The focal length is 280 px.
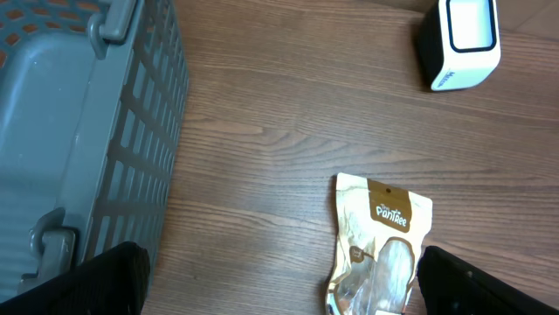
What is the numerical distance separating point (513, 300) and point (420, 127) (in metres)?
0.42

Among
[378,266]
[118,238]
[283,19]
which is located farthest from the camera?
[283,19]

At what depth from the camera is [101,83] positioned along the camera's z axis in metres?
0.16

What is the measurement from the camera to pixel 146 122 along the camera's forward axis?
0.23 m

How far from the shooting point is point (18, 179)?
0.36m

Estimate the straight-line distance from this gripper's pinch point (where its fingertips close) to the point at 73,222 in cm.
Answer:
11.2

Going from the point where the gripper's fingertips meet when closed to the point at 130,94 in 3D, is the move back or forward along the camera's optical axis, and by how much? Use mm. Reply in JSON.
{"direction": "forward", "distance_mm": 94}

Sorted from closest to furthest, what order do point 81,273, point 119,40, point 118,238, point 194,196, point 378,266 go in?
1. point 81,273
2. point 119,40
3. point 118,238
4. point 378,266
5. point 194,196

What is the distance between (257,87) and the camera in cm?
42.7

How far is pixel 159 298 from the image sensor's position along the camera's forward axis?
361 millimetres

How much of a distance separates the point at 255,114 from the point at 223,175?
101 millimetres

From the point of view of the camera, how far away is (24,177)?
360mm

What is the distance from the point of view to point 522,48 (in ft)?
1.59

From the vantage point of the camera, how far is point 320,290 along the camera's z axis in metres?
0.38

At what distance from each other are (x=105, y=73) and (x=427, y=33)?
1.474ft

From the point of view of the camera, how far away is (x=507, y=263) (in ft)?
1.36

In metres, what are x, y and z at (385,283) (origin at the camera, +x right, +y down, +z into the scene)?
(0.136, 0.162, 0.367)

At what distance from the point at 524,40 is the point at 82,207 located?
67.0cm

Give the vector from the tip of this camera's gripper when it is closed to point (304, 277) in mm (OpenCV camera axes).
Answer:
(32, 128, 288)

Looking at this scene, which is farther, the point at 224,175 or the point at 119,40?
the point at 224,175

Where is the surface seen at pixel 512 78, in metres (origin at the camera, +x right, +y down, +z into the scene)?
(0.390, -0.135, 0.473)

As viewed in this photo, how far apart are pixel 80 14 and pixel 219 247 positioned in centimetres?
34.6

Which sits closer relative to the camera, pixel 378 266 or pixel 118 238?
pixel 118 238

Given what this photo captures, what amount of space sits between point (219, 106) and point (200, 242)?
7.61 inches

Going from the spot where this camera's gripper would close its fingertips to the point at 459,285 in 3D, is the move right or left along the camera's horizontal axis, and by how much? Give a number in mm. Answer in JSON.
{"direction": "right", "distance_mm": 48}

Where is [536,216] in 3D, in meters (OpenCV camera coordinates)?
(0.394, 0.090, 0.433)

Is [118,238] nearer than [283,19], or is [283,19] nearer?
[118,238]
